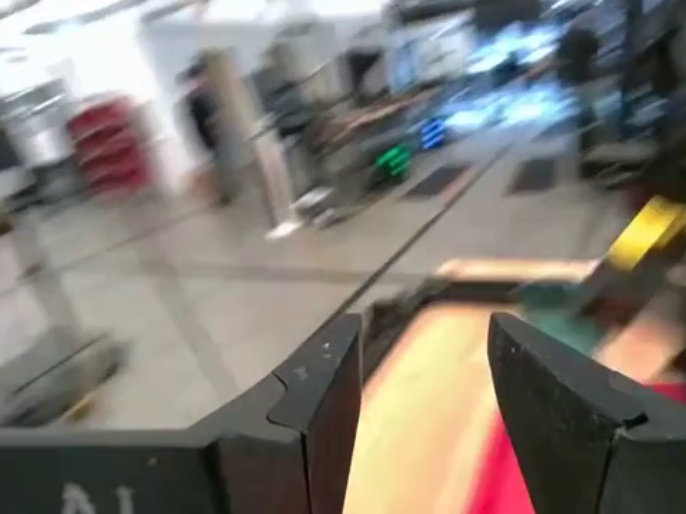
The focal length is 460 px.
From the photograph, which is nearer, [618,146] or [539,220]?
[618,146]

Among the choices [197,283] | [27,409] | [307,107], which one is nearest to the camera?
[27,409]

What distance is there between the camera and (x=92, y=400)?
2.523 metres

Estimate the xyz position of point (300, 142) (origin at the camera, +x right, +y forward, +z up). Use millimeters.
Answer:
(-455, 5189, 1273)

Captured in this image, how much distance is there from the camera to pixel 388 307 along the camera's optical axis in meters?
0.799

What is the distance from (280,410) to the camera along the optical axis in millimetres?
63

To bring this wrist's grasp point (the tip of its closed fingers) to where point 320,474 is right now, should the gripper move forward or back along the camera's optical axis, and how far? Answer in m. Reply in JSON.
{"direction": "back", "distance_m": 0.039}

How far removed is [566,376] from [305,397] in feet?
0.135

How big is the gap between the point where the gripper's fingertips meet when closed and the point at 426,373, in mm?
571

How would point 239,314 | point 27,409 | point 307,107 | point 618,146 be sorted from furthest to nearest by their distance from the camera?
point 307,107, point 239,314, point 27,409, point 618,146

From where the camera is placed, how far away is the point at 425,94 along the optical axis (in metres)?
5.680

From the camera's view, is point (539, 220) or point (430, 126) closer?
point (539, 220)

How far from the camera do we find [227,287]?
11.736 ft

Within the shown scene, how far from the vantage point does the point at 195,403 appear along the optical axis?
2280mm

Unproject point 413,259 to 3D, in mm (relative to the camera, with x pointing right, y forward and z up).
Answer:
(521, 3353, -16)

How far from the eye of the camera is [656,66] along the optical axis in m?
0.449

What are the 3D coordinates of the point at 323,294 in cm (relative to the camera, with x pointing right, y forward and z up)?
(-12.3, 312.5, -25.4)

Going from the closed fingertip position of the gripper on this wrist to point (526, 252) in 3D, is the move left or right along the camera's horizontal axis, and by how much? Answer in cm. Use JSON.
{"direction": "right", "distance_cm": 122.0}

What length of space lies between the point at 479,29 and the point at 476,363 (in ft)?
18.715

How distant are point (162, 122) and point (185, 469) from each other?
21.616 feet

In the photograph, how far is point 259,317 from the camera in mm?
3001

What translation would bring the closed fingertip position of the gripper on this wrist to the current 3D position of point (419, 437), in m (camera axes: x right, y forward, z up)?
(0.071, 0.431, -0.194)

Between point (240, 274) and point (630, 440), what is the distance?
12.564ft

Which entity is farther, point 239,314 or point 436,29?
point 436,29

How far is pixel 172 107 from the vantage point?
5954 millimetres

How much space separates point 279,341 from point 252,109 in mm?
2939

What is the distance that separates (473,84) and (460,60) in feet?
1.075
